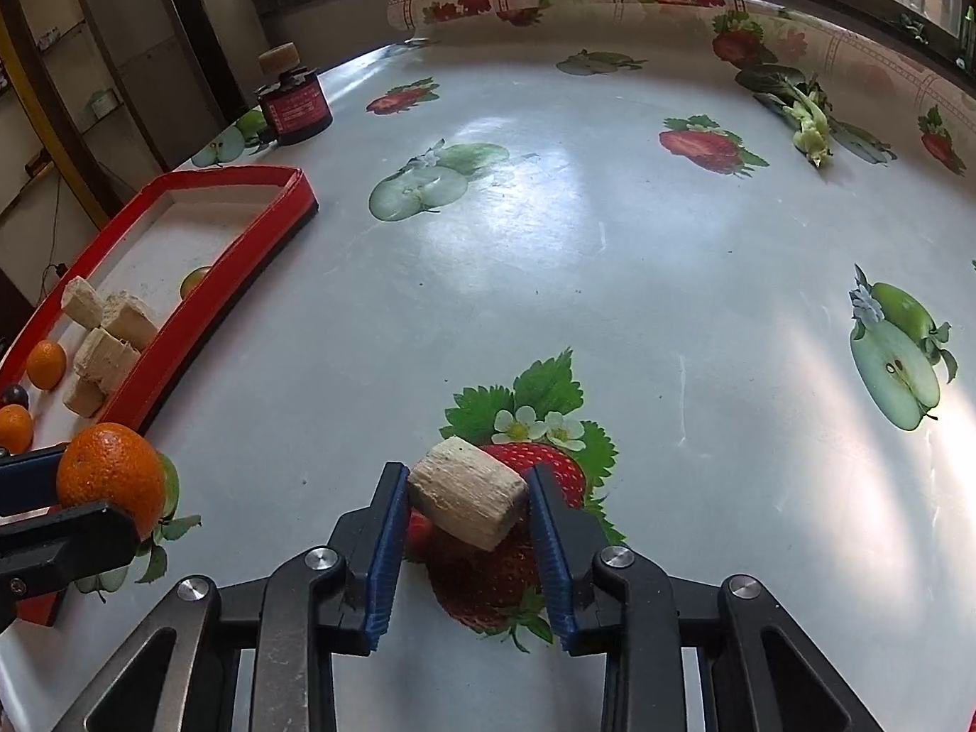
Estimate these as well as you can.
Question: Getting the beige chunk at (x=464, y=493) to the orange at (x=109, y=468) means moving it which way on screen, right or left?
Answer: left

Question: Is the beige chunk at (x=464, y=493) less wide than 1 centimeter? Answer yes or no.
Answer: no

